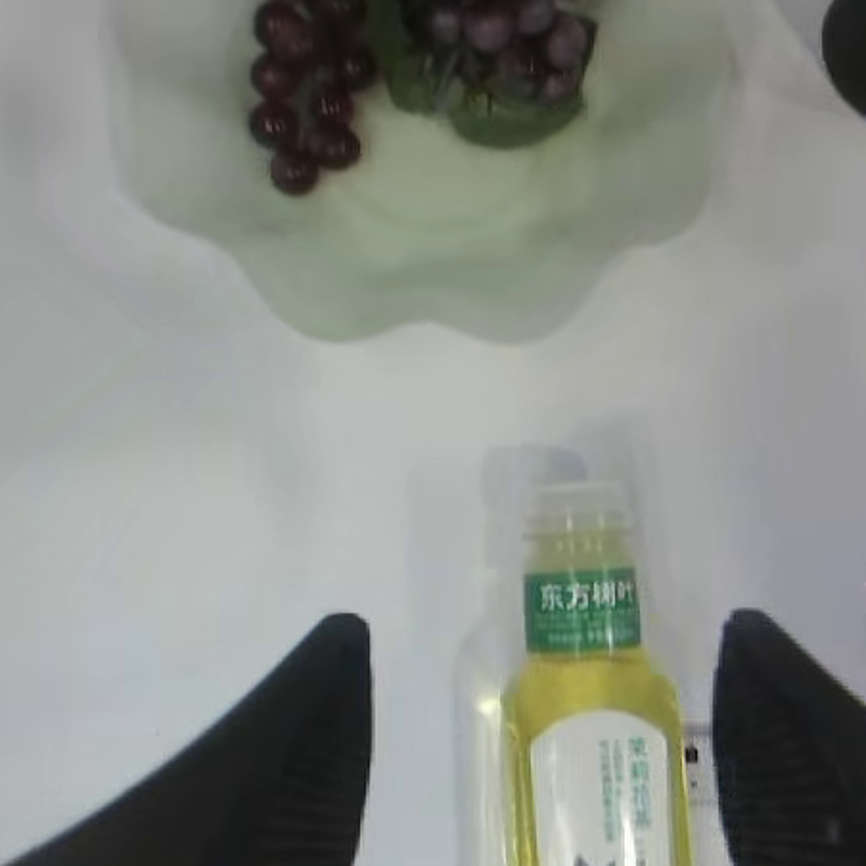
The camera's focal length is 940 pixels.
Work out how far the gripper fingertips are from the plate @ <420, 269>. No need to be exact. 28 centimeters
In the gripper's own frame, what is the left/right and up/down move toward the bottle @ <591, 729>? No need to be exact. 2 centimeters right; 13 centimeters down
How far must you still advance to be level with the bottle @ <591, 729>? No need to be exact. 15 centimeters
